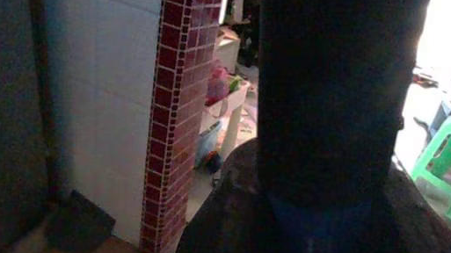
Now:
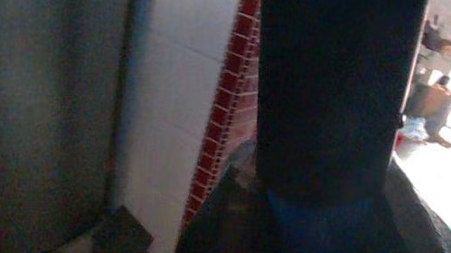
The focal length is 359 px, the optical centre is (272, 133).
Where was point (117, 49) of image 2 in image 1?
[25, 10]
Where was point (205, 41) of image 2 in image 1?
out of view
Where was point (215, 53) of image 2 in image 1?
[148, 3]
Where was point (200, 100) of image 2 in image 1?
[141, 62]
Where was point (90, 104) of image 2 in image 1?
[5, 81]
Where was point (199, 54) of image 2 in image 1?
[129, 8]
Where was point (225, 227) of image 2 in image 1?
on the gripper
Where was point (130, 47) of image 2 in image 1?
[43, 7]
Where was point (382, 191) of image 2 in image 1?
on the gripper
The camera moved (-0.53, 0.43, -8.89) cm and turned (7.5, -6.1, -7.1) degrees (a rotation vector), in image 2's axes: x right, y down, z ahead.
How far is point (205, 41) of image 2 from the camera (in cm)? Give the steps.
In image 1: out of view, so can't triangulate
Depth: about 88.9 cm
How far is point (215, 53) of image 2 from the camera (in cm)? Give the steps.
In image 1: (148, 3)
Lens distortion: small
Without the rotation = (148, 3) rotated by (-7.5, 6.1, 7.1) degrees = (206, 46)
Parallax in x = 206 - 215 = -9 px, too small to triangulate
Depth: about 87.7 cm
